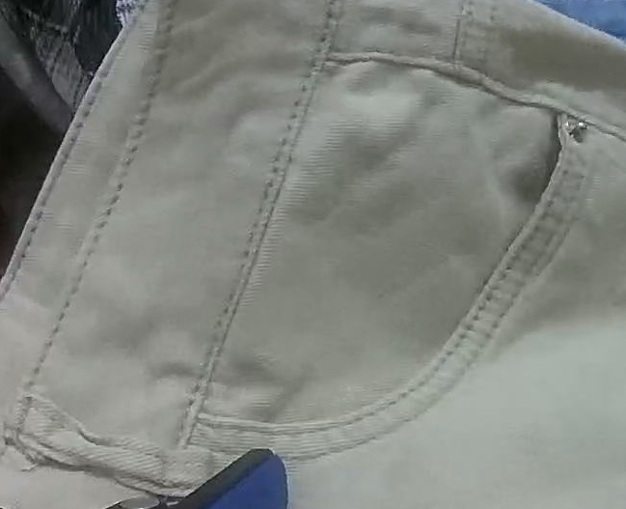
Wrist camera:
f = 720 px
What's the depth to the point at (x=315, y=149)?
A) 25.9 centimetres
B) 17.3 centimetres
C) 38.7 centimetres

B

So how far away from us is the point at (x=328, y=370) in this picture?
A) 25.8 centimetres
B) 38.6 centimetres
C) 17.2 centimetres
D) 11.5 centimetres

C

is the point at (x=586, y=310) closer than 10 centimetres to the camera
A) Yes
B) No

B

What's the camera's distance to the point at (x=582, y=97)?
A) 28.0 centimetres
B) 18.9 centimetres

B

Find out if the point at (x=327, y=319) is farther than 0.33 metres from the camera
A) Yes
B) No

B

